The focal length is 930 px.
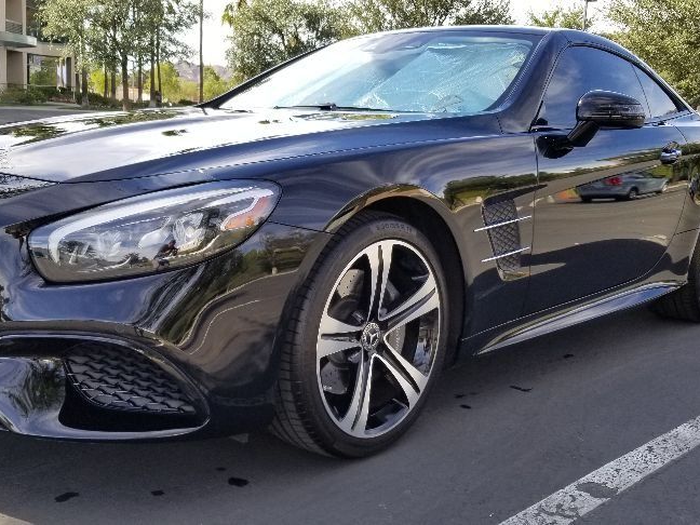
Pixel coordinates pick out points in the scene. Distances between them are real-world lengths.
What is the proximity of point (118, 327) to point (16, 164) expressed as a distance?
72 cm

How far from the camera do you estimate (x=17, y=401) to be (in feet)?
7.94

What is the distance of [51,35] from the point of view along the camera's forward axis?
51.2 meters

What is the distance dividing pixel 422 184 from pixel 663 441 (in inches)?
52.0

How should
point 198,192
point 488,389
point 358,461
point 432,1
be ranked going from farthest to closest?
point 432,1, point 488,389, point 358,461, point 198,192

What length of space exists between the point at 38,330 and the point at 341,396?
102cm

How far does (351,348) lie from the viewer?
2.98 meters

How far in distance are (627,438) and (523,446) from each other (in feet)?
1.39

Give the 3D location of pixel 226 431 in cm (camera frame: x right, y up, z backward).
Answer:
(-35, -48, -262)

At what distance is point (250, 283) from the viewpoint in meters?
2.54

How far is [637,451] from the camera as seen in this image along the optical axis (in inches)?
131

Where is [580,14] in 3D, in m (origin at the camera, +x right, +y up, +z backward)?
(11.11, 11.97, -45.72)

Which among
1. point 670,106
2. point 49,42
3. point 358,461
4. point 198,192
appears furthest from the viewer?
point 49,42

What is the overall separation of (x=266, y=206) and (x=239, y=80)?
1918 inches

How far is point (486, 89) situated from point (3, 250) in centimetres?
213

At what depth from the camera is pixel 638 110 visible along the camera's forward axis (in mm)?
3823

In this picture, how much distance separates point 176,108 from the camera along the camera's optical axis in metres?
4.17

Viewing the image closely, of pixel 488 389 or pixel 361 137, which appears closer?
pixel 361 137

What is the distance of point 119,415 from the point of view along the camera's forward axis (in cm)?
250

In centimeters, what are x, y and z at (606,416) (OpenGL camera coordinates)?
(99, -60, -368)

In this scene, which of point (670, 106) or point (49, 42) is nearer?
point (670, 106)

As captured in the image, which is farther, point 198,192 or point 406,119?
point 406,119

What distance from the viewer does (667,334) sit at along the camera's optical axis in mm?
5068
